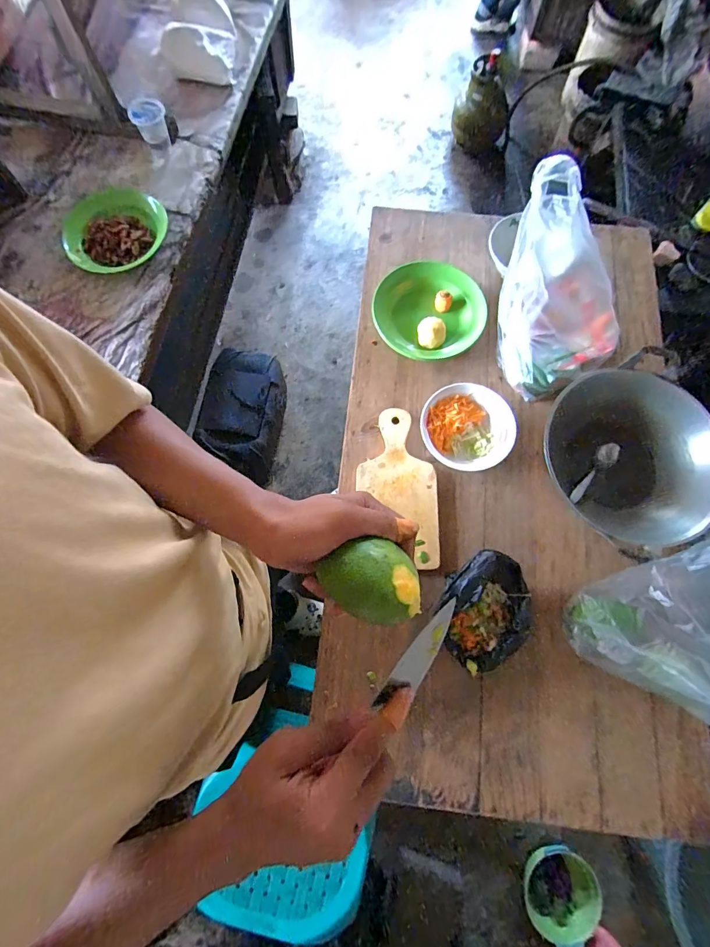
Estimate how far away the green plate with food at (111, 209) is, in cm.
84.0
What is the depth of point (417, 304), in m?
0.739
